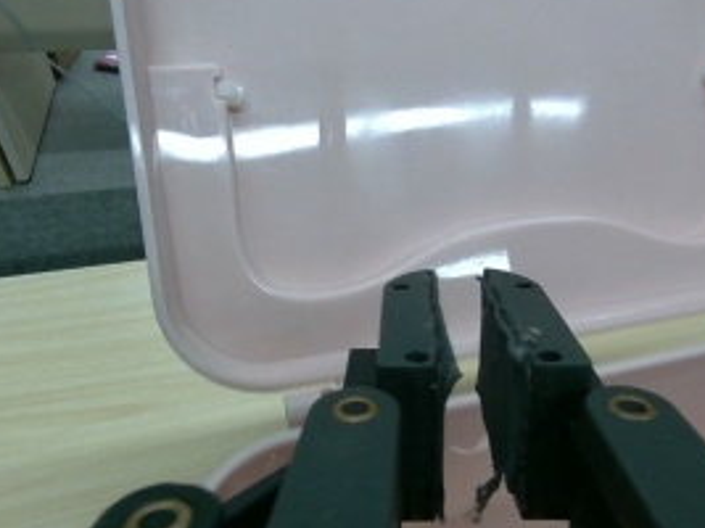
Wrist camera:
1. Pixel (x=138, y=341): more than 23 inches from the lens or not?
No
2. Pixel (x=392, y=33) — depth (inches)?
6.8 inches
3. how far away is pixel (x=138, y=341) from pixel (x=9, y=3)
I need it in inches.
48.6 inches
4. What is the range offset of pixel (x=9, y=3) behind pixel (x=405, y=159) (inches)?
42.4 inches
